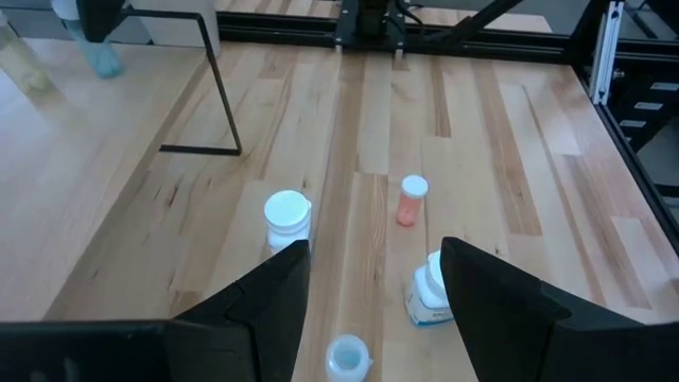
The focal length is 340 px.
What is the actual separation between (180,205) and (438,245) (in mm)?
299

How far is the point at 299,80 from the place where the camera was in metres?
0.562

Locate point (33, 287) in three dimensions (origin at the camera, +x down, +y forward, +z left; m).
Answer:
(0.050, 0.186, 0.169)

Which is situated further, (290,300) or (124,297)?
(124,297)

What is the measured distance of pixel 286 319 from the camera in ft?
0.259

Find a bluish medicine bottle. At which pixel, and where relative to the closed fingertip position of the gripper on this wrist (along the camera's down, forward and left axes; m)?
(103,58), offset (-0.137, 0.185, 0.218)

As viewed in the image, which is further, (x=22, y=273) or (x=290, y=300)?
(x=22, y=273)

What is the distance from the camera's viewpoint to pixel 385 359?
30.3 cm

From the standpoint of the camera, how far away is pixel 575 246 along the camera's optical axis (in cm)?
37.7

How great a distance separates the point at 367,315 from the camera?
327 millimetres

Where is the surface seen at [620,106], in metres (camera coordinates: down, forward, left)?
(-0.168, 0.645, -0.527)

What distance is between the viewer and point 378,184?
0.427 m

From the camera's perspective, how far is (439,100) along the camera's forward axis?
0.535 metres

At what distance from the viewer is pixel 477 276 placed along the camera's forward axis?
0.081m

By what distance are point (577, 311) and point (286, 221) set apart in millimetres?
247

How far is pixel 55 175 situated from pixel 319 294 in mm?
233

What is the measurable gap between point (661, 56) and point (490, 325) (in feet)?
2.537

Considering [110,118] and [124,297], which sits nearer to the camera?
[110,118]
